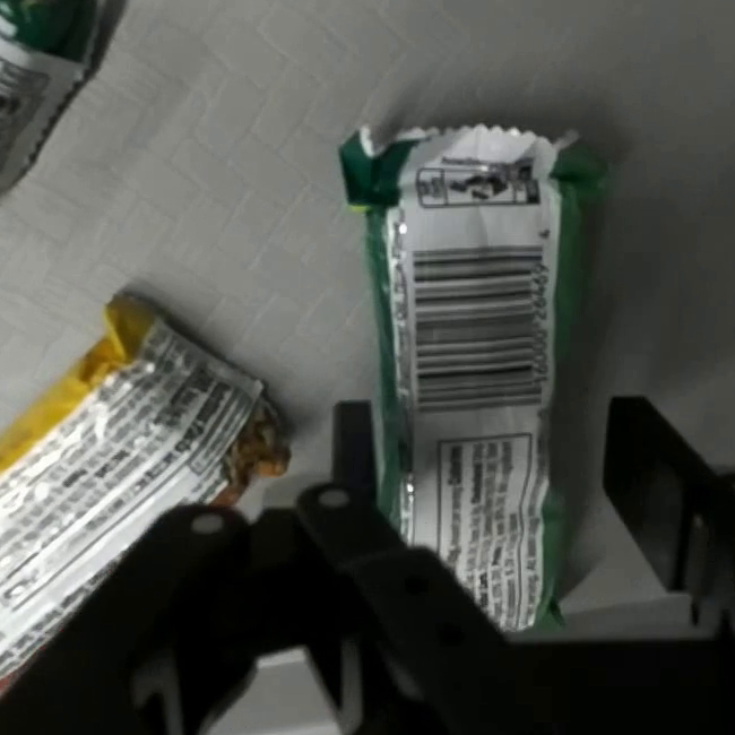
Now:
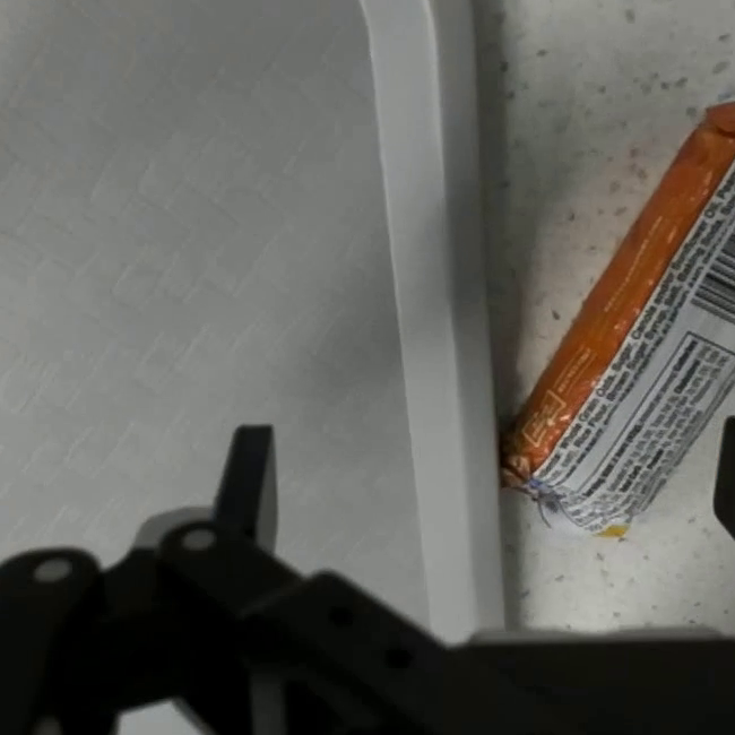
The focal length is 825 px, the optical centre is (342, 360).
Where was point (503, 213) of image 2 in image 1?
out of view
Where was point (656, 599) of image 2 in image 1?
out of view
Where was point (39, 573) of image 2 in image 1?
on the gripper
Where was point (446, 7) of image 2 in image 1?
out of view
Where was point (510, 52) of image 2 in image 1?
out of view
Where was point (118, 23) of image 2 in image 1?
out of view
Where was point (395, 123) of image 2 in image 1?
out of view
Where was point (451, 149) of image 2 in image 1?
out of view
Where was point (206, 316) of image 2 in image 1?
out of view
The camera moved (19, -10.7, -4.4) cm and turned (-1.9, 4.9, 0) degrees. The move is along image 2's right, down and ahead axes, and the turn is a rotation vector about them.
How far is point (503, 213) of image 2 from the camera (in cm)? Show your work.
Same point in image 1: out of view, so can't triangulate
Estimated depth ~ 21.1 cm
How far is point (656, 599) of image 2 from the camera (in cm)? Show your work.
Same point in image 1: out of view, so can't triangulate
Estimated depth ~ 26.8 cm
